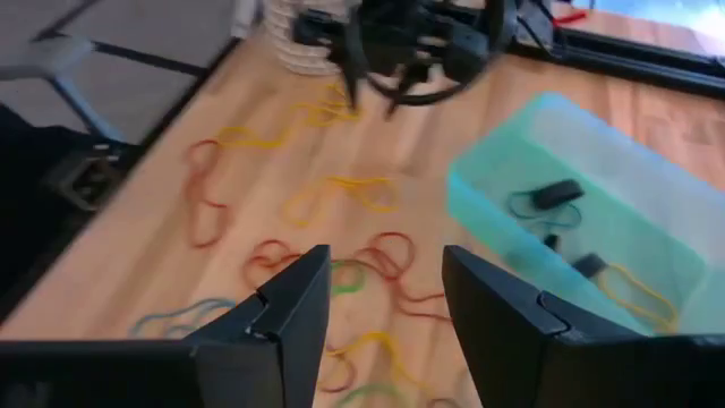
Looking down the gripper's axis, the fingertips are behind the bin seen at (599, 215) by 28.0 centimetres.
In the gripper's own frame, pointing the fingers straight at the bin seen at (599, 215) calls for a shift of 25.5 centimetres right and 10.1 centimetres down.
